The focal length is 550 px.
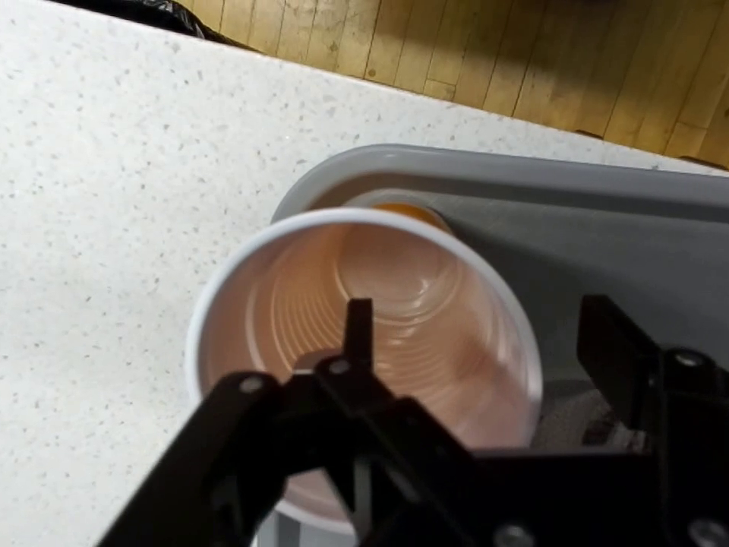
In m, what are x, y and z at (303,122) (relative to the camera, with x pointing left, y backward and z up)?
(0.027, -0.246, 0.067)

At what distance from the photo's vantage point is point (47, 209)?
0.902 feet

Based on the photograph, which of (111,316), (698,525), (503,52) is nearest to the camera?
(698,525)

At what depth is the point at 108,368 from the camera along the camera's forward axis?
0.300 meters

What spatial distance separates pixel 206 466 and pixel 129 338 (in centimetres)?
22.2

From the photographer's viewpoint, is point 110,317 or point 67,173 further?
point 110,317

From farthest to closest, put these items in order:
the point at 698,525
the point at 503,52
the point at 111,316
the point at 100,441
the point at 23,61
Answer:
1. the point at 503,52
2. the point at 100,441
3. the point at 111,316
4. the point at 23,61
5. the point at 698,525

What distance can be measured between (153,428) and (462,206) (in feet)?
0.677

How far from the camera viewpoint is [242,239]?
0.267 metres

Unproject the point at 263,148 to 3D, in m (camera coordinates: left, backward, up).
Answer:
(0.046, -0.252, 0.057)

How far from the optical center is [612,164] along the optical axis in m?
0.233

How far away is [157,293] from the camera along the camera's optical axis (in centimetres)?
28.2

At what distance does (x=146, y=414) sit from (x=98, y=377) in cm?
3.2

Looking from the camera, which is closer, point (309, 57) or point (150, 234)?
point (150, 234)

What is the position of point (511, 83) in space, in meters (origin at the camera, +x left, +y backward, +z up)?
(-0.278, -1.038, 0.358)

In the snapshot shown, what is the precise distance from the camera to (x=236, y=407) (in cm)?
10.7

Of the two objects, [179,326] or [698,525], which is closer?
[698,525]

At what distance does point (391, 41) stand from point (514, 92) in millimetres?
252

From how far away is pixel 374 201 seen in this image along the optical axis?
248 mm

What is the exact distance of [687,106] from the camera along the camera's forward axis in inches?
39.88

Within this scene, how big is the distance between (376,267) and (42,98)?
17.3cm

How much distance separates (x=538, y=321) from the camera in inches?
10.13

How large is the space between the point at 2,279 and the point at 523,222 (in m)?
0.263
